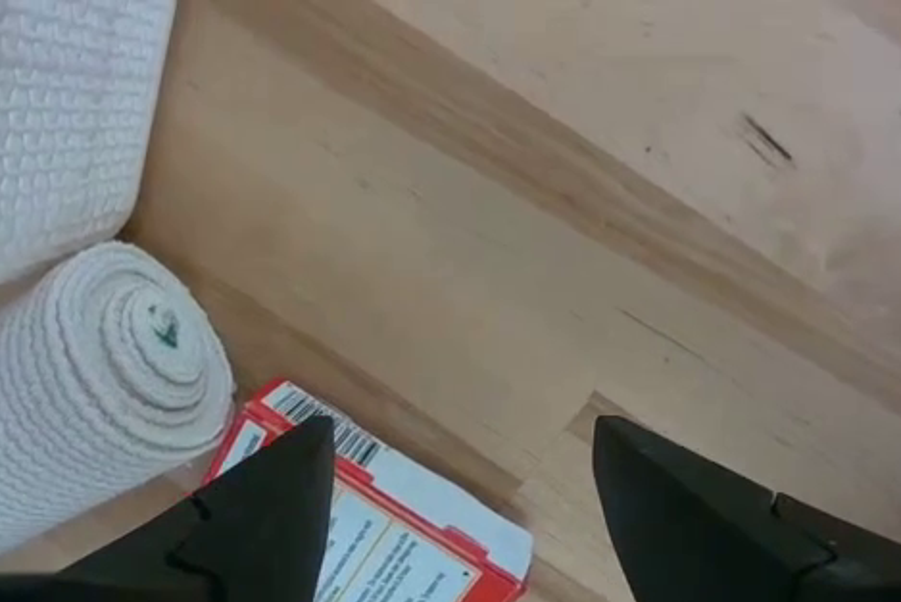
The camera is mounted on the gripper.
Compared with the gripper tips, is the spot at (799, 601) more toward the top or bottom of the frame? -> The spot at (799, 601) is closer to the bottom edge than the gripper tips.
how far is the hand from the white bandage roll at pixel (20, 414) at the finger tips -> Something like 9 centimeters.
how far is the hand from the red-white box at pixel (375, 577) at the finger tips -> Something like 6 centimeters.
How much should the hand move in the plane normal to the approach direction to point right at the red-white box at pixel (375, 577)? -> You'd move 2 centimeters to the left and 5 centimeters down.
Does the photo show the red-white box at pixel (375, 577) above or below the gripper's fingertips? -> The red-white box at pixel (375, 577) appears below the gripper's fingertips in the photo.
